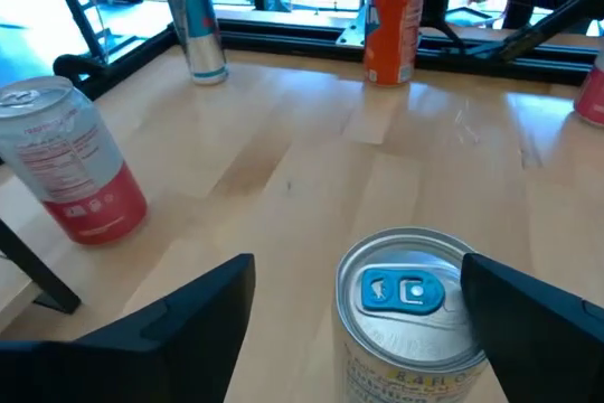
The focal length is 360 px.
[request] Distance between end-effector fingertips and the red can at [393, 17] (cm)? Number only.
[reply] 37.8
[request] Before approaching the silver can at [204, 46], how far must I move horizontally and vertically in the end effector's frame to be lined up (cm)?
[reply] 16.2 to the left, 8.9 up
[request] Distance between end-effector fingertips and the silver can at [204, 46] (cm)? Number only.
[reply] 44.1
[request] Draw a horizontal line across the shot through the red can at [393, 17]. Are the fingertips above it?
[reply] no
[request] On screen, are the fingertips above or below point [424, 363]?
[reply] above
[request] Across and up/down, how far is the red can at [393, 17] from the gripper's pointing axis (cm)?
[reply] 6.7 to the right, 11.6 up
